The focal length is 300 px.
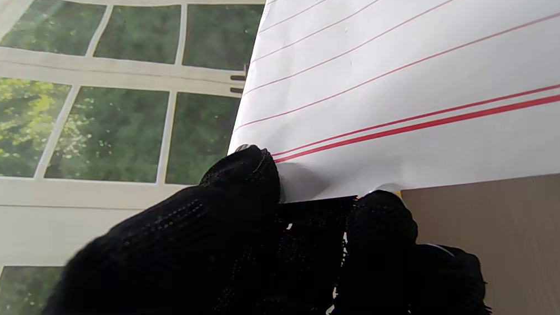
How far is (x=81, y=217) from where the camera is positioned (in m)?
0.43

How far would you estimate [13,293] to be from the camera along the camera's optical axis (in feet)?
1.19

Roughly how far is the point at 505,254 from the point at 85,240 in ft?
1.72

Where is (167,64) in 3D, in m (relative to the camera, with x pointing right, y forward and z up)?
(-0.216, 0.594, 0.178)

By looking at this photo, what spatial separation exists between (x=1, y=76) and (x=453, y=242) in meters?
0.74

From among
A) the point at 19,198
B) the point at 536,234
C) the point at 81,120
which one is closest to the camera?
the point at 536,234

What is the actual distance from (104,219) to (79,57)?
0.32 m

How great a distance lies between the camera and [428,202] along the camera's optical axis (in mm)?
459

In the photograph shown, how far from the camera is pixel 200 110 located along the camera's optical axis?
557 mm

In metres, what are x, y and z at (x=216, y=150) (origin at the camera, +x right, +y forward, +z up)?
(-0.110, 0.524, 0.011)

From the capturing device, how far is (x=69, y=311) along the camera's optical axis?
2.22 inches

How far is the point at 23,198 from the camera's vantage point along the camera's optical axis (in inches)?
16.55

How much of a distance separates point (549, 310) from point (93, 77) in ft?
2.28

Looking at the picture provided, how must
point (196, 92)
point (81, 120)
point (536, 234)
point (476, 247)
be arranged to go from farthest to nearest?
point (196, 92)
point (81, 120)
point (476, 247)
point (536, 234)

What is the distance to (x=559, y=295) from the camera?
0.845 feet

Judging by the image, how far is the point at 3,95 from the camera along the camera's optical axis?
0.48 meters

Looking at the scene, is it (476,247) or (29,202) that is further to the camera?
(29,202)

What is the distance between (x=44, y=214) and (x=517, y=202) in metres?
0.59

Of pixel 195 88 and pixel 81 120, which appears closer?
pixel 81 120

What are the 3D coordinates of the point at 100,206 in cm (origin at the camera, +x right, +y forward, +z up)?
(-26.8, 44.0, -7.4)

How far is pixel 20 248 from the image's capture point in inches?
15.32

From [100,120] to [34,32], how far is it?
234 mm
